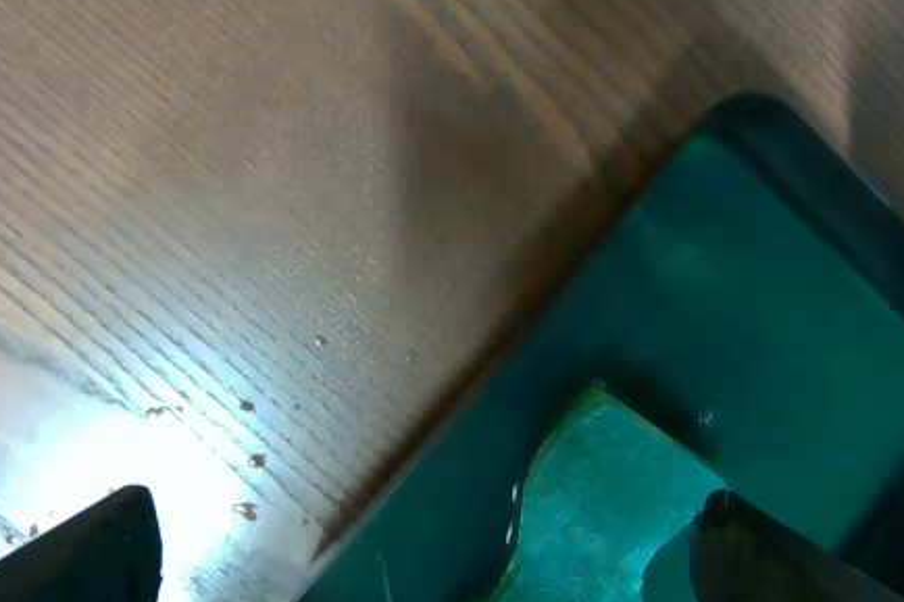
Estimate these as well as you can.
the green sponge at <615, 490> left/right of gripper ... Right.
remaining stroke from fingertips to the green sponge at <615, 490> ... 12.3 cm.
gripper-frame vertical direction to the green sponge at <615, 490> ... Down.
